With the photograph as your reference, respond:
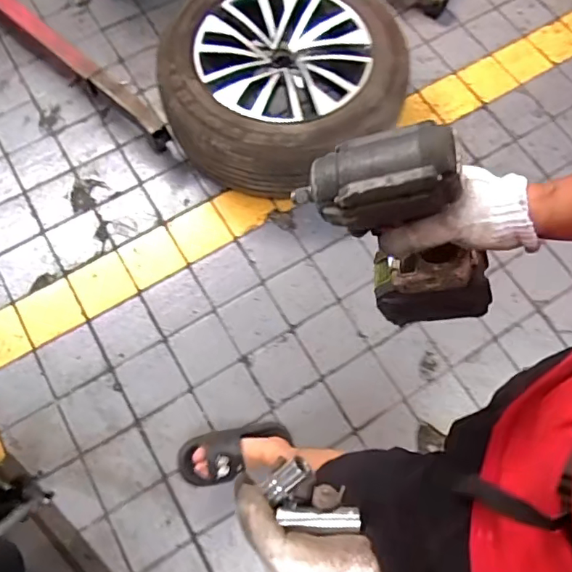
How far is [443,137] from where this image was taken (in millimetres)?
379

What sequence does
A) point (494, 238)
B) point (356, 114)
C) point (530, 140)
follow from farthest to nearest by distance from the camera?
point (530, 140), point (356, 114), point (494, 238)

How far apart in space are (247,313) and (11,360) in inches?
25.19

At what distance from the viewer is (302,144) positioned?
131.8 centimetres

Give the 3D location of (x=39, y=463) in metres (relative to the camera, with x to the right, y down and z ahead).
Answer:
(-0.612, 0.441, 1.266)

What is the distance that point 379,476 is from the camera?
0.694 m

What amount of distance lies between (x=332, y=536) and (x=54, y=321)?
1.160m

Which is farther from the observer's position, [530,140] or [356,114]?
[530,140]

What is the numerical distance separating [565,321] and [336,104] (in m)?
0.859

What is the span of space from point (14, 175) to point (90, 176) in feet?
0.816

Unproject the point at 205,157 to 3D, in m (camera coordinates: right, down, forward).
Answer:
(-0.223, -0.359, 1.416)

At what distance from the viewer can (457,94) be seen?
166.2 centimetres

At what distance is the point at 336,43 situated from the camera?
4.886 ft

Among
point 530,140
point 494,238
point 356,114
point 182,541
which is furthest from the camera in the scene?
point 530,140

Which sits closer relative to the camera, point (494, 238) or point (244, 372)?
point (494, 238)

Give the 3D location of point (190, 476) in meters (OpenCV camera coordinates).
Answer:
(-0.214, 0.426, 1.139)

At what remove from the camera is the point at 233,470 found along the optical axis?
3.768ft

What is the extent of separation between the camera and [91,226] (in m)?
1.517

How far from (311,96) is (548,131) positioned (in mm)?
765

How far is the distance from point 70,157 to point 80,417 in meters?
0.832

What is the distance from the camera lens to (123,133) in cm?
165.2

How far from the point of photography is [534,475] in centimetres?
44.1

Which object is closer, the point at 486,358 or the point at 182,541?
the point at 182,541
